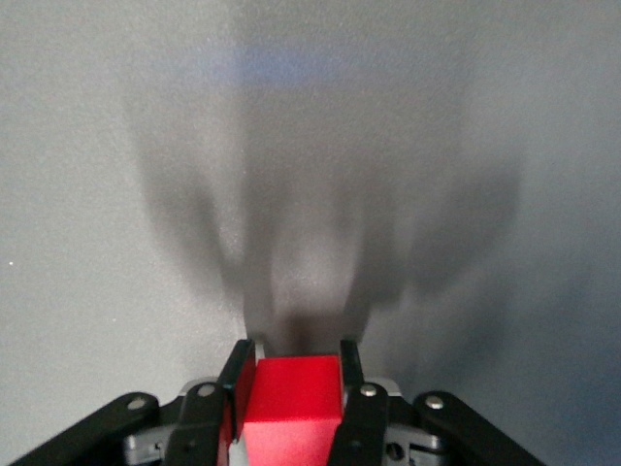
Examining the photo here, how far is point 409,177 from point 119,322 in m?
0.131

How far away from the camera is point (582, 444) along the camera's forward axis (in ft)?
0.638

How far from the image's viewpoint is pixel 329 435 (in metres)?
0.128

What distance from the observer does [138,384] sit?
167 millimetres

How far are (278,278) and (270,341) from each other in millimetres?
31

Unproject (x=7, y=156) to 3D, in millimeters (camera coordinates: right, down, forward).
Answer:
(-107, -27, 130)

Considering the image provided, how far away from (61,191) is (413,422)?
142 mm

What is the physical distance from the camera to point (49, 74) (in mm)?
121

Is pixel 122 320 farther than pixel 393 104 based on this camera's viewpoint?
Yes

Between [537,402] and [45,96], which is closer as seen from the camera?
[45,96]

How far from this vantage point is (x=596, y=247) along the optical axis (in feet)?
0.505

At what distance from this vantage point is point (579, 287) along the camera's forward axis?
0.160 metres

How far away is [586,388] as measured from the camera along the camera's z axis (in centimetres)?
18.1

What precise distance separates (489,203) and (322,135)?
70mm

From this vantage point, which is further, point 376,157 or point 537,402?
point 537,402

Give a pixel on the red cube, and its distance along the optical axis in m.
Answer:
(292,402), 0.133 m

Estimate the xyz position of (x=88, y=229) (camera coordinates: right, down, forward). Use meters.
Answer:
(-0.085, -0.002, 0.141)

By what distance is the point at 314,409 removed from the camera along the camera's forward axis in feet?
0.425
